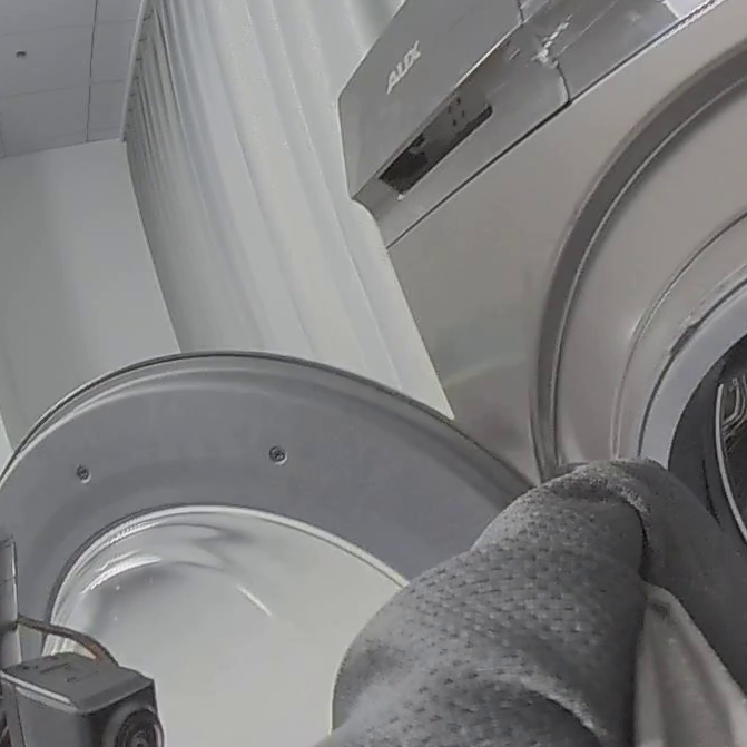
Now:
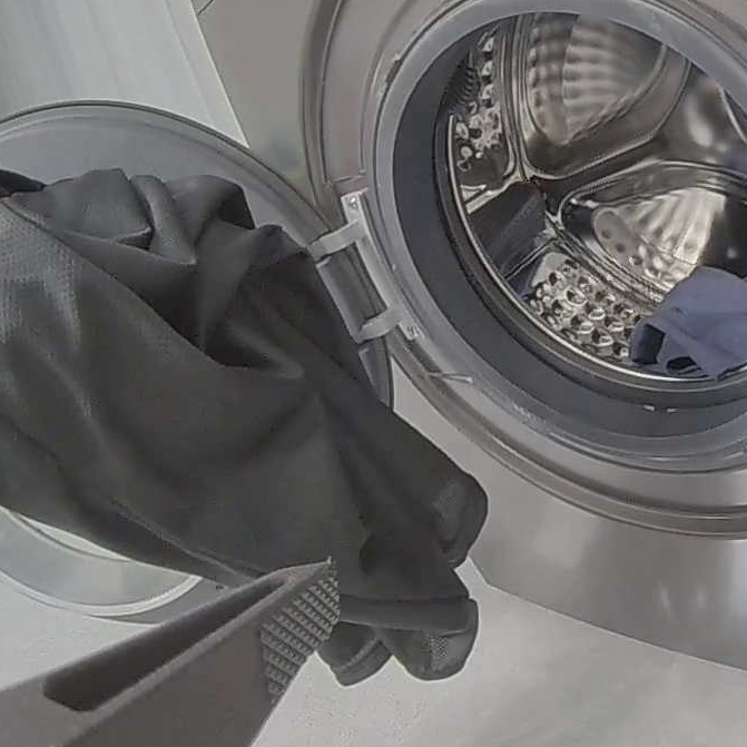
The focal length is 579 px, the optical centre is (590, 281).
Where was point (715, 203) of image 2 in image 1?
out of view
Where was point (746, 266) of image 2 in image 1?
out of view
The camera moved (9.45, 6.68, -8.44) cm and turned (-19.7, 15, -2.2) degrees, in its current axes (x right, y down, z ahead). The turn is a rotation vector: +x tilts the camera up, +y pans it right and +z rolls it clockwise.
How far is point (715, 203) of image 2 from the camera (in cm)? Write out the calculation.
Match in image 1: out of view, so can't triangulate
Estimated depth ~ 64.2 cm
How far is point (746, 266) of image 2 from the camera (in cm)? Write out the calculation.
Match in image 1: out of view, so can't triangulate
Estimated depth ~ 67.3 cm
